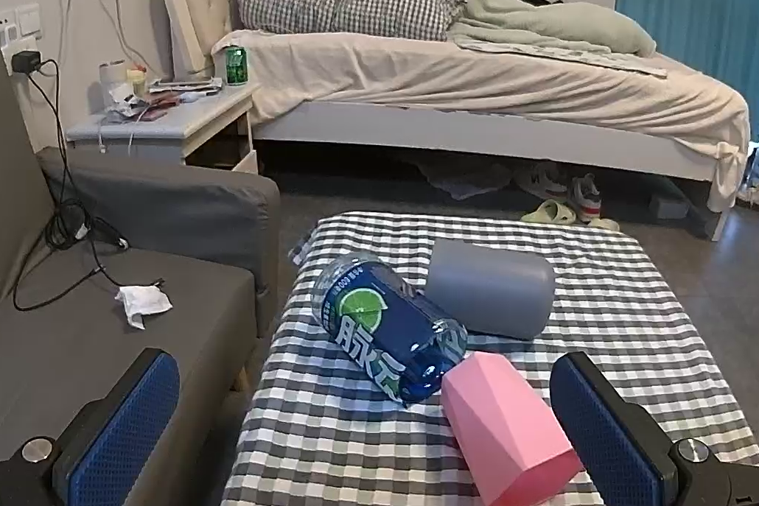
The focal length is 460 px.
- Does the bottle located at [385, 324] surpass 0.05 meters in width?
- yes
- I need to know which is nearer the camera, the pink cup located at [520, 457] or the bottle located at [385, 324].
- the pink cup
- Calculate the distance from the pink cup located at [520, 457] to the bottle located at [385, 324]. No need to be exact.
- 12 centimeters
